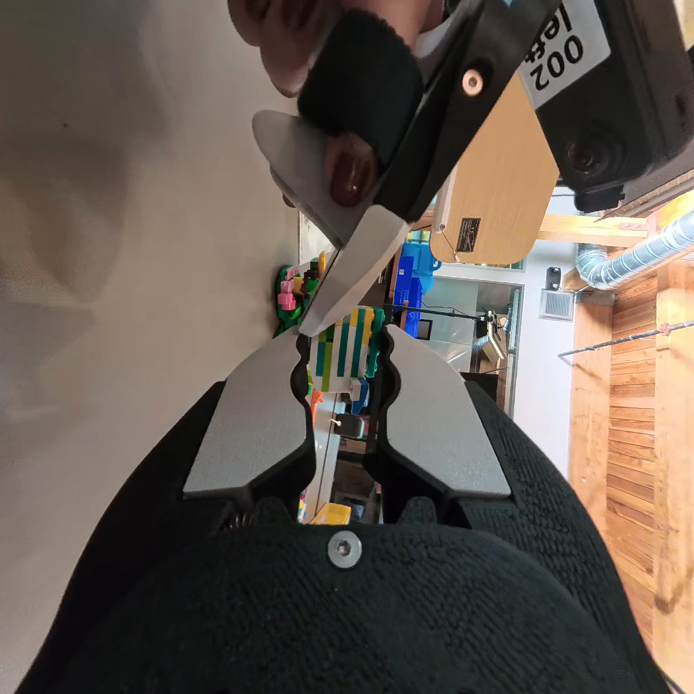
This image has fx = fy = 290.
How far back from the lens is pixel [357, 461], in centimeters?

212.0 cm

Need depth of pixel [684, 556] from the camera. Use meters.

2.203 m

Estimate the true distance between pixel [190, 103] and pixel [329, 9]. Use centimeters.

8.0 cm

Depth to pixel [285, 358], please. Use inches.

4.1 in

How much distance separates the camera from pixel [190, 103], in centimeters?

13.4 cm

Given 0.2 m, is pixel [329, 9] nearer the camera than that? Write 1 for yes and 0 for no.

1

